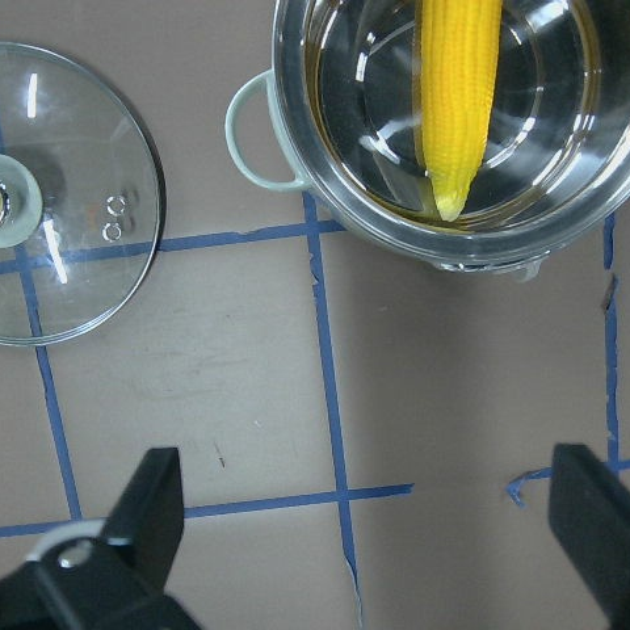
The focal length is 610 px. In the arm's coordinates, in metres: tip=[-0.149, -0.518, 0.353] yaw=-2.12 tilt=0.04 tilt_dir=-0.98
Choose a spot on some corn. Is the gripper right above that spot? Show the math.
Corn: pixel (457, 29)
Spot straight below the gripper: (337, 287)
Error right in the image ~ 0.076 m
Error up in the image ~ 0.174 m
Image right, in the arm's axes = (cos(yaw), sin(yaw)) = (cos(-2.12), sin(-2.12)) = (-0.522, -0.853)
Image up, in the arm's axes = (-sin(yaw), cos(yaw)) = (0.853, -0.522)
Move = error right * image right + error up * image up = 0.076 * (-0.522, -0.853) + 0.174 * (0.853, -0.522) = (0.109, -0.156) m
New position = tip + move = (-0.149, -0.518) + (0.109, -0.156) = (-0.040, -0.674) m
Distance to move = sqrt(0.109**2 + (-0.156)**2) = 0.190 m
Lined up (within 0.02 m)? 0.190 >= 0.02, so no
